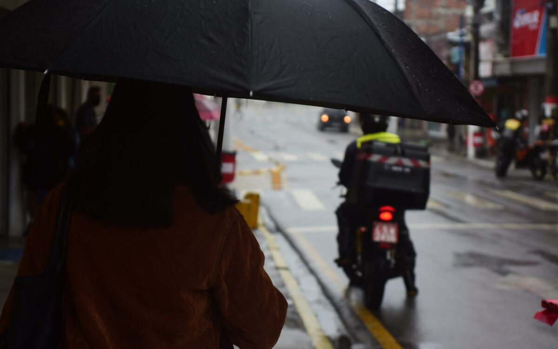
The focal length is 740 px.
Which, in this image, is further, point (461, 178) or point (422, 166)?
point (461, 178)

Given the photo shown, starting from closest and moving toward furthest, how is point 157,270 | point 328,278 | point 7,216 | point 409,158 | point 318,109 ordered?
point 157,270 → point 409,158 → point 328,278 → point 7,216 → point 318,109

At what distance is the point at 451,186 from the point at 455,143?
1544cm

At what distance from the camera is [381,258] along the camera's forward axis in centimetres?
674

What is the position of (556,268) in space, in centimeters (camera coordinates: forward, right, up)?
(876, 328, -111)

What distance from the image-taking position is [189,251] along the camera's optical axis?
84.5 inches

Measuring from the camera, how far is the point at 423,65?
8.87ft

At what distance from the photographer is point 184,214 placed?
216 centimetres

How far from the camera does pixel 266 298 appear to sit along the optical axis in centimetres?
228

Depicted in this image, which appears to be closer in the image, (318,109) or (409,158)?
(409,158)

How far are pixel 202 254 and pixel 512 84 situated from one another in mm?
32626

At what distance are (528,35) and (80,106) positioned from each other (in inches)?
848

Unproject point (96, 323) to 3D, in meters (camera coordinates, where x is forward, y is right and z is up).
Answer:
(2.10, -0.52, -0.42)

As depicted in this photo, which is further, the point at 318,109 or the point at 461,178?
the point at 318,109

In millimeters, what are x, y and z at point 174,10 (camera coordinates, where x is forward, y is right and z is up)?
(2270, -321, 501)

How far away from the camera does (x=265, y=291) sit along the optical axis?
7.47 feet

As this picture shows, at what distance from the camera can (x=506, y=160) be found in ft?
66.4

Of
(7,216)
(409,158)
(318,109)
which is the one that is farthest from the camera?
(318,109)

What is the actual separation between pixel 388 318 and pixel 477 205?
330 inches

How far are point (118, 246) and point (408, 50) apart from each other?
1.28 m

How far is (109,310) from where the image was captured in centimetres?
213

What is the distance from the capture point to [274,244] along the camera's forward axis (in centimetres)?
1005

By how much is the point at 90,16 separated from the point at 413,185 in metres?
4.72
